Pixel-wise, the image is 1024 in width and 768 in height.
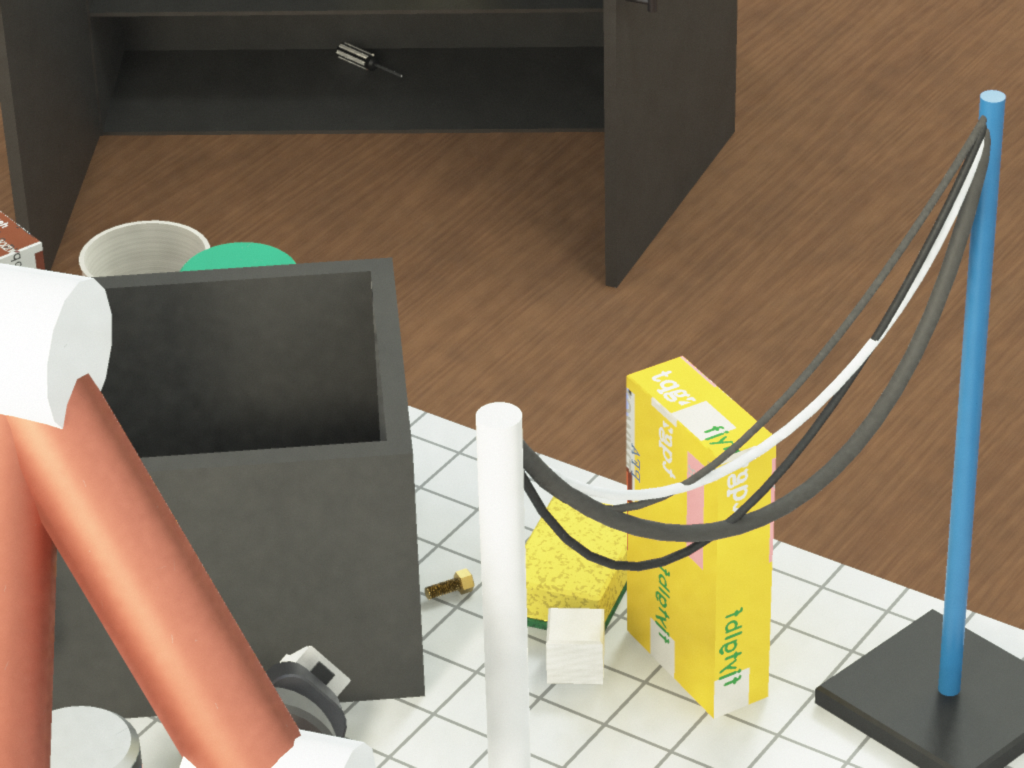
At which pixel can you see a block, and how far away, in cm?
(575,646), 175.9 cm

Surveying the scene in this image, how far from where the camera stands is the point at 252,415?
1.877 m

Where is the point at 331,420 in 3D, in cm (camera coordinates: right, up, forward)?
(-10.9, -2.2, 188.5)

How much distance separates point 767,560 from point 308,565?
25.2 centimetres

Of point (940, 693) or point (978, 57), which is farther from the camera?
point (978, 57)

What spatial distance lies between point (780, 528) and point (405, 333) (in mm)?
531

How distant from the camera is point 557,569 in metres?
1.812

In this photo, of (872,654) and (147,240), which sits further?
(147,240)

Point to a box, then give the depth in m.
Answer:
(726, 578), 1.695 m

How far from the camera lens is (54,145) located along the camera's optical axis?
353.4cm

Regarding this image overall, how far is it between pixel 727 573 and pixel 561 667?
13.0cm

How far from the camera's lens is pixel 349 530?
170.0cm

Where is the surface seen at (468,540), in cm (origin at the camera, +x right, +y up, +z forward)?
(-2.6, -9.5, 189.0)

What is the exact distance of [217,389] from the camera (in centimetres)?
186.5

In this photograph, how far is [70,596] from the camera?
1708mm

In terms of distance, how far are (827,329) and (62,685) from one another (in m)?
1.775

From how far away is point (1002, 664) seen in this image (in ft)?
5.770

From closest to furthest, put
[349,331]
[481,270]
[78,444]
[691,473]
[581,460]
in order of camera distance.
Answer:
[78,444]
[691,473]
[349,331]
[581,460]
[481,270]

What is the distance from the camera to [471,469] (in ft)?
6.400
